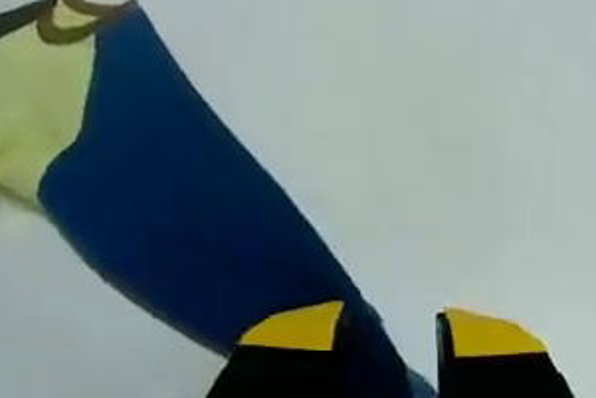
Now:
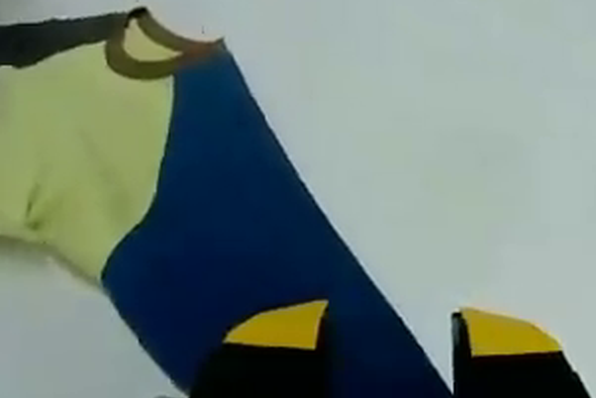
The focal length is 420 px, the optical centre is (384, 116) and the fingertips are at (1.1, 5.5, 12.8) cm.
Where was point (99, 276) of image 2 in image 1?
[36, 196]
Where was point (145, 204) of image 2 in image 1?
[74, 132]
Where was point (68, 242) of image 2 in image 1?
[13, 179]
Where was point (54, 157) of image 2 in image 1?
out of view
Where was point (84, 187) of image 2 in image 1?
[23, 131]
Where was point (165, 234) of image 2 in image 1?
[96, 162]
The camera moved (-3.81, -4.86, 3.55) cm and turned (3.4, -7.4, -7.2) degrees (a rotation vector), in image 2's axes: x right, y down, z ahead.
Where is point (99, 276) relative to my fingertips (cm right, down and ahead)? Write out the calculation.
Same point in image 1: (36, 196)
Lens distortion: too large to triangulate
Estimated depth ≈ 17.6 cm
Right of the camera ≈ -15.3 cm
Down from the camera ≈ 8.6 cm
From the fingertips = (right, down, depth) - fingertips = (-15.3, 8.6, 17.6) - (1.1, 5.5, 12.8) = (-16.4, 3.1, 4.8) cm
If I closed now, would that point be between the fingertips? no
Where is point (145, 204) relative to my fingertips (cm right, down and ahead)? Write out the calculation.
Same point in image 1: (74, 132)
Lens distortion: too large to triangulate
Estimated depth ≈ 21.1 cm
Right of the camera ≈ -13.8 cm
Down from the camera ≈ 5.1 cm
From the fingertips = (right, down, depth) - fingertips = (-13.8, 5.1, 21.1) - (1.1, 5.5, 12.8) = (-14.9, -0.4, 8.3) cm
If I closed now, would that point be between the fingertips? no
